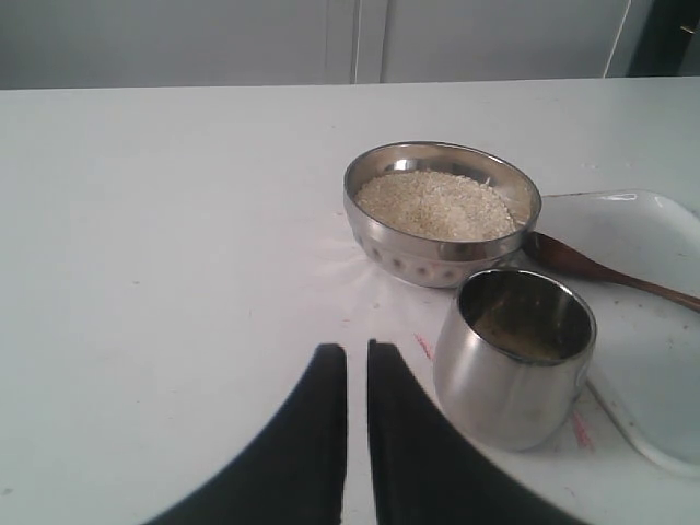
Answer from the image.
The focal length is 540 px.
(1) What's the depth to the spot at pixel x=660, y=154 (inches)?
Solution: approximately 25.4 inches
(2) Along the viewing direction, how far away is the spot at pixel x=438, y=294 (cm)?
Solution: approximately 44.3 centimeters
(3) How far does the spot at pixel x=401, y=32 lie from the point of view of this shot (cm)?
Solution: approximately 85.6 centimeters
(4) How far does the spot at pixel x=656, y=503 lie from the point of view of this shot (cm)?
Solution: approximately 33.1 centimeters
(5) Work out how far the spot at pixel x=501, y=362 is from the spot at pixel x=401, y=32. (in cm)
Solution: approximately 68.8 centimeters
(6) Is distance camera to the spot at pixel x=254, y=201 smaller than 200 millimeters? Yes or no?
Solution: no
